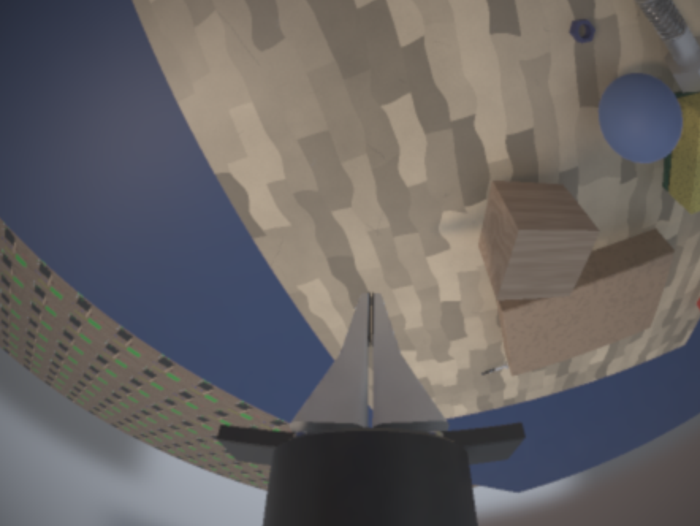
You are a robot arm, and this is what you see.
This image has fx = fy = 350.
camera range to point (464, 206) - 164 millimeters
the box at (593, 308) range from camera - 176 millimeters
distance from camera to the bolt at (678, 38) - 76 millimeters
